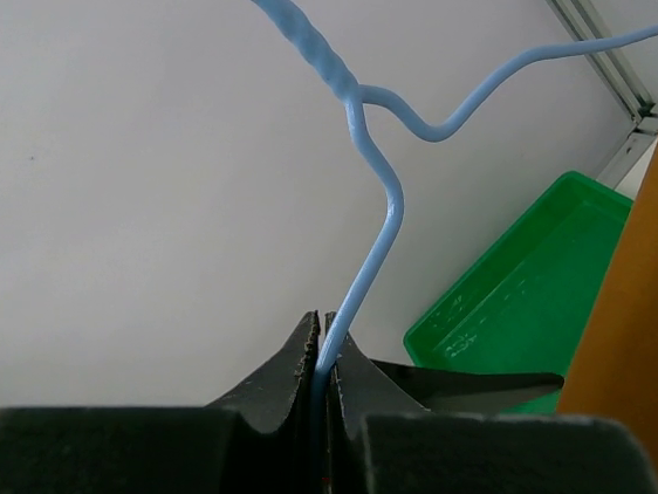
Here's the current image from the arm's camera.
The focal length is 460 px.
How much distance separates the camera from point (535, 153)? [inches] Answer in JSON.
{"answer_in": 28.2}

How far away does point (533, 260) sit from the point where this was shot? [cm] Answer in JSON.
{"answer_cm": 70.8}

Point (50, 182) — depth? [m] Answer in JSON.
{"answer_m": 0.533}

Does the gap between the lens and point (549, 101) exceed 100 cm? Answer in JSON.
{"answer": false}

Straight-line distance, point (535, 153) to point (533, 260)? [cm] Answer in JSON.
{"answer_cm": 16.7}

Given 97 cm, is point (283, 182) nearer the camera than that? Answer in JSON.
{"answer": true}

